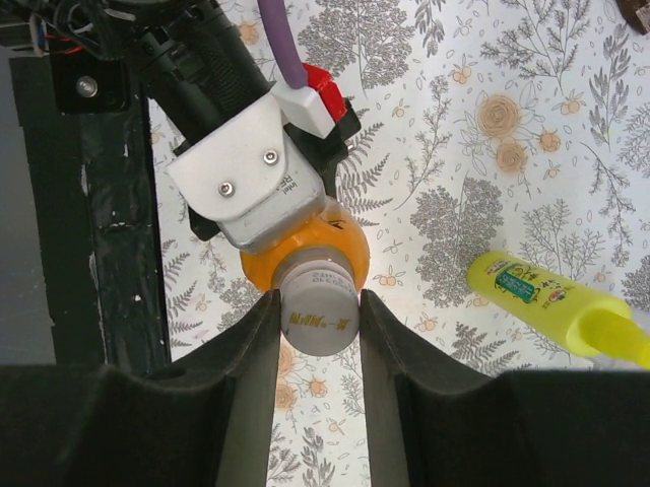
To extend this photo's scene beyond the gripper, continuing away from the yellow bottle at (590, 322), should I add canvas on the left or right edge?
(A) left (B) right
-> A
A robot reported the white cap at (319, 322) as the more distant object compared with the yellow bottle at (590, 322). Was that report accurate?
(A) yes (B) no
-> B
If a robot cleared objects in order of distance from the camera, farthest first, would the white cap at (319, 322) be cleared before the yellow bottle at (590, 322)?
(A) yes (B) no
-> B
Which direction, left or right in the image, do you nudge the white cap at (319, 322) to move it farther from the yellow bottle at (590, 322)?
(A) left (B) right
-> A
